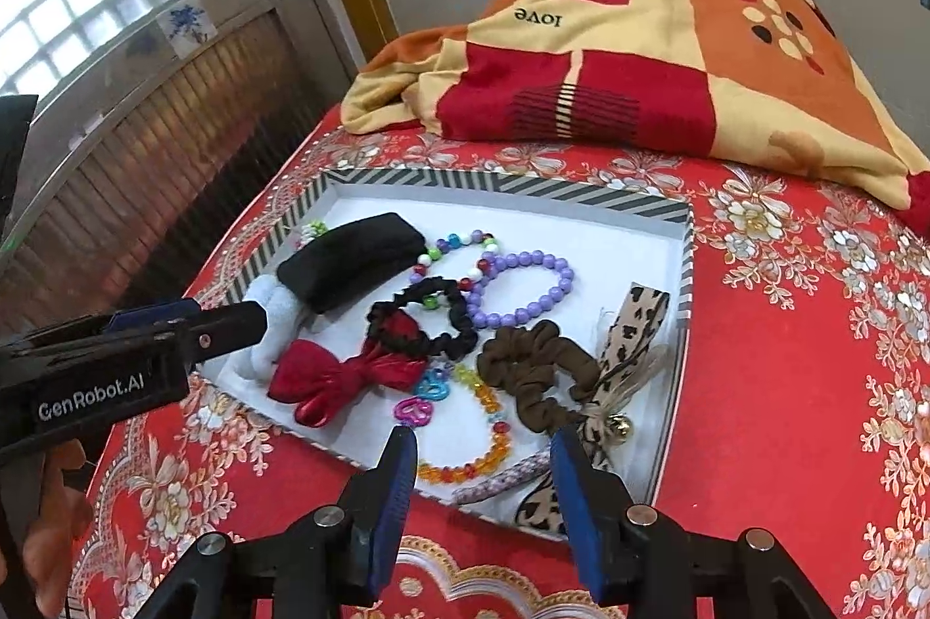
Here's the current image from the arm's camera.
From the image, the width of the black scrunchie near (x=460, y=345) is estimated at 0.07 meters.
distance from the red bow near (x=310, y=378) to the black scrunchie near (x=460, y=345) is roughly 0.10 meters
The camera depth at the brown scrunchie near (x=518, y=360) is 0.23 meters.
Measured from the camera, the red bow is 0.24 meters away.
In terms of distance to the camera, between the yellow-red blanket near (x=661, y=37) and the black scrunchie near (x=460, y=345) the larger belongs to the yellow-red blanket.
